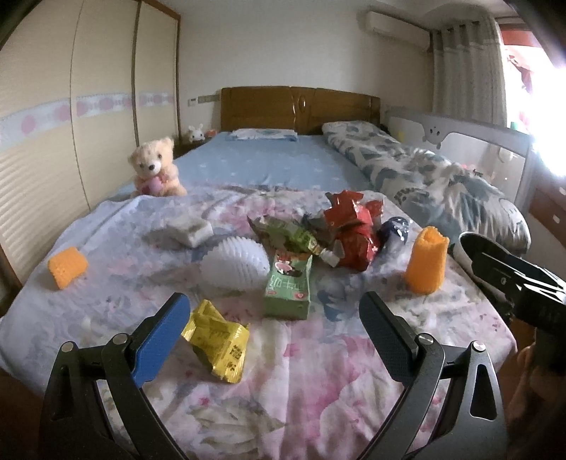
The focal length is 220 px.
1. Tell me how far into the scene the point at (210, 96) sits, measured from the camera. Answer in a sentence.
The point at (210, 96) is at a depth of 209.8 cm.
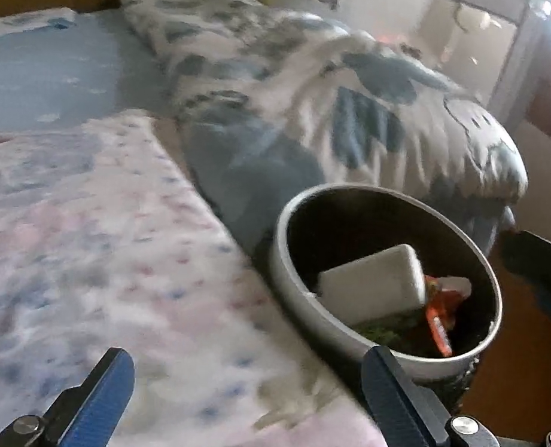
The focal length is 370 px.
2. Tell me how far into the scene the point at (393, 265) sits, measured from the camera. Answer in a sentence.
The point at (393, 265) is at a depth of 26.1 cm.
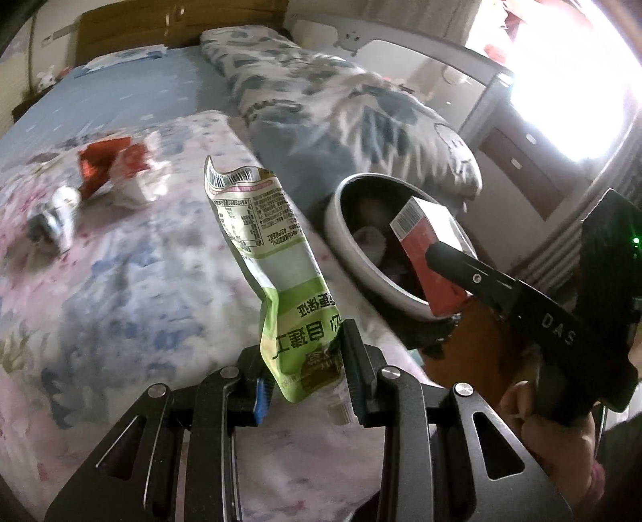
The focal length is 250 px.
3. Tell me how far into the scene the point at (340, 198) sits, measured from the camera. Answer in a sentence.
The point at (340, 198) is at a depth of 24.7 cm.
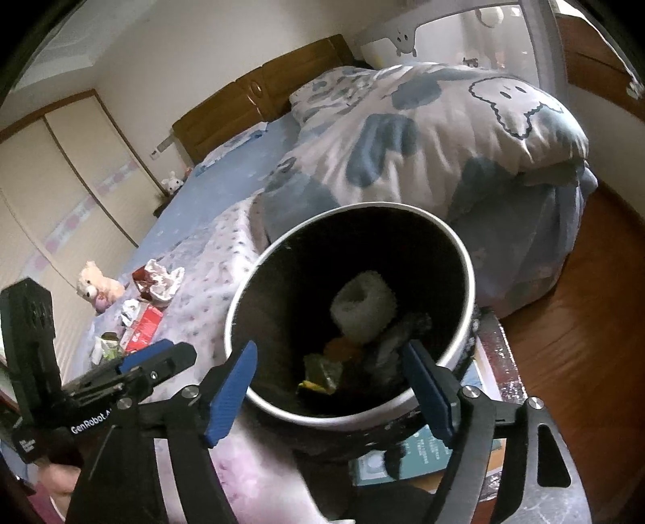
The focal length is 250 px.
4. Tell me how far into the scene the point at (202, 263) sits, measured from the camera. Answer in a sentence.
The point at (202, 263) is at a depth of 35.6 cm.
